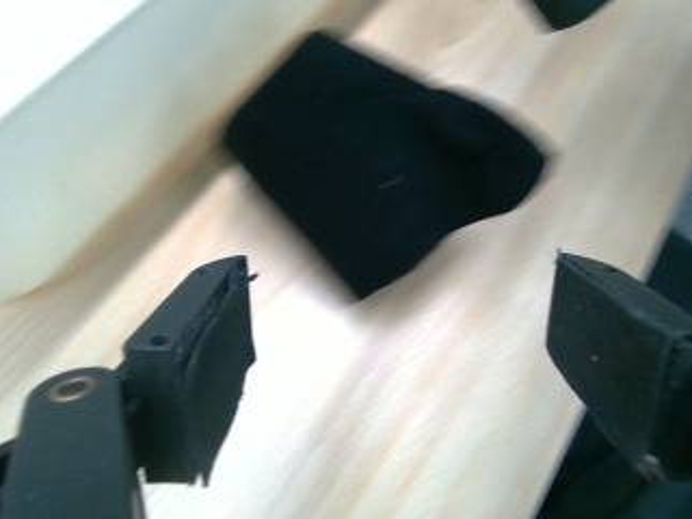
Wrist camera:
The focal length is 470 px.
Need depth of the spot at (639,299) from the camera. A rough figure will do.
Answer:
3 inches
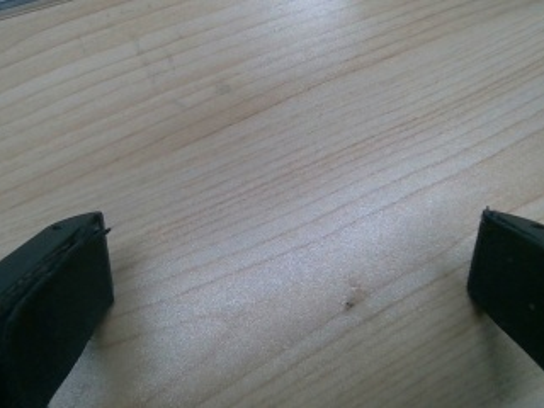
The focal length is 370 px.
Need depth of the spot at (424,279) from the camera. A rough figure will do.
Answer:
4 inches
